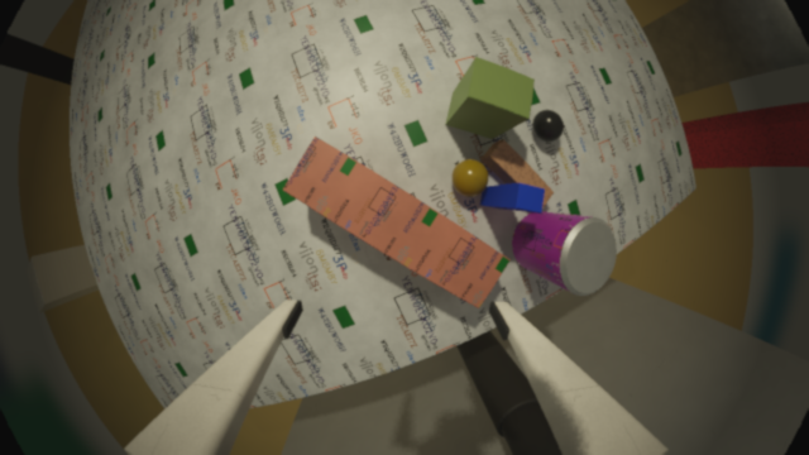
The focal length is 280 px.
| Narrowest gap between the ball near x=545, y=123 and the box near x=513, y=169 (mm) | 43 |
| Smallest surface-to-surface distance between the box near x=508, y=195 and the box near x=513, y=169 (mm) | 8 |
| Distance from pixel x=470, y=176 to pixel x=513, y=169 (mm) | 53 |
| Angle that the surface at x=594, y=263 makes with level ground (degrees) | 0 |
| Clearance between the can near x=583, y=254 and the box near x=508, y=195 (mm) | 28 |
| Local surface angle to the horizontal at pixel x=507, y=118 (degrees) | 89 |
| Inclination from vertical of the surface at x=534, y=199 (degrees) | 90 |
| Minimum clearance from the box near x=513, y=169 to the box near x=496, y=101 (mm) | 5 |
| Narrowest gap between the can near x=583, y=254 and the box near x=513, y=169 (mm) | 5 |
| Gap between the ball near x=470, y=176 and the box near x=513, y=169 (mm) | 10 |
